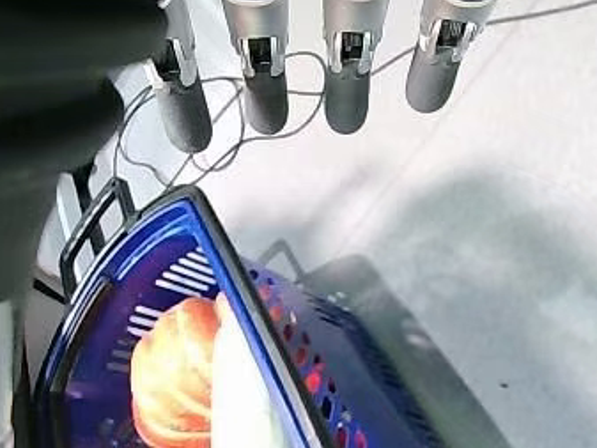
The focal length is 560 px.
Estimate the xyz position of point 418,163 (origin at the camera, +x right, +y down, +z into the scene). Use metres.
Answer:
(0.182, -0.090, 0.857)

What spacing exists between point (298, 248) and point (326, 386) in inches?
22.12

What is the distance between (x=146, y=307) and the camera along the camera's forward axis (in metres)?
0.610

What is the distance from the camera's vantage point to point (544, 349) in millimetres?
638

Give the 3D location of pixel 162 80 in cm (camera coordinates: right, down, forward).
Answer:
(-3.5, -3.6, 14.9)

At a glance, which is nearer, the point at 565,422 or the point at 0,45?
the point at 0,45

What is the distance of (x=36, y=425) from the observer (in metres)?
0.548

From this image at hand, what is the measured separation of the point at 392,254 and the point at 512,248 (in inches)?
7.18

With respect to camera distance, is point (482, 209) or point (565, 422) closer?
point (565, 422)

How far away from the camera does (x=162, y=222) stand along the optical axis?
1.767 ft

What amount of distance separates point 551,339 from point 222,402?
1.326ft

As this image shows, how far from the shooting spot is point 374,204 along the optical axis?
89.0 centimetres

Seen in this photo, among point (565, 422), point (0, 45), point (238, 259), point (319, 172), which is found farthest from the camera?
point (319, 172)

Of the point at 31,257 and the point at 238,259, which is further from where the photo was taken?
the point at 238,259

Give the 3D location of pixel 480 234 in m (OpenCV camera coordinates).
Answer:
(0.244, 0.015, 0.746)

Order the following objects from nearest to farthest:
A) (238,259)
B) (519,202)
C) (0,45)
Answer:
(0,45) → (238,259) → (519,202)

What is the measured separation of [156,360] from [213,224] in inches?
6.47

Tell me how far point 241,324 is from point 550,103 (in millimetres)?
555

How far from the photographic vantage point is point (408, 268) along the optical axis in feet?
2.640

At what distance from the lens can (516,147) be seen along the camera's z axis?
75.8 cm

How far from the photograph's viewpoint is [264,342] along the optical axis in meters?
0.397

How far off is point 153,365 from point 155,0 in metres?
0.524

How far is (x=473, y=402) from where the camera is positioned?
67.0 centimetres
